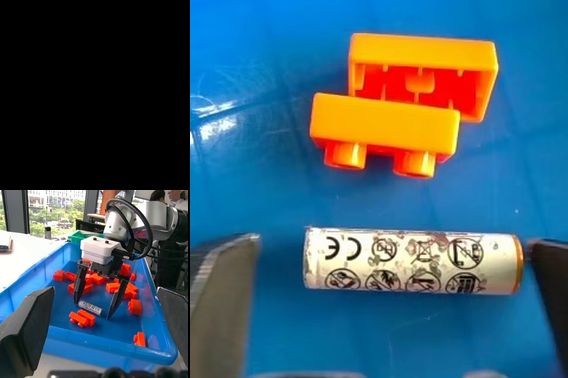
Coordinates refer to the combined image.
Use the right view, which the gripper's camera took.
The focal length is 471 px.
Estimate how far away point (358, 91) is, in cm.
10.4
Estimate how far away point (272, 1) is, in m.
0.118
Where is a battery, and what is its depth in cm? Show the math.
Location: (412, 263)
Edge pixels: (302, 257), (521, 265)
Apparent size = √((521 - 302)² + (265 - 257)²) = 219 px
True size ≈ 4.7 cm
Distance = focal length × true size / apparent size = 471 × 4.7 / 219 = 10.1 cm
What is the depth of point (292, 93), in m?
0.116
